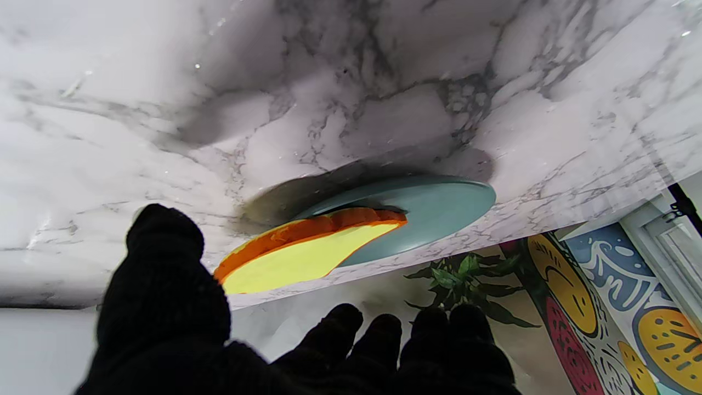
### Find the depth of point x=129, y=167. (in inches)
That's 4.9 inches.

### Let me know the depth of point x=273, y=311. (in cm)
87.2 centimetres or so.

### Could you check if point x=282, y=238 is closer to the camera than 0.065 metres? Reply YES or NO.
NO

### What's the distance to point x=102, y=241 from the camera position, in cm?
I'd estimate 18.1 centimetres.

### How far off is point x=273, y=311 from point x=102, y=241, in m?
Looks like 0.746 metres.

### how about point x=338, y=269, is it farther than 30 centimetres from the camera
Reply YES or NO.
YES

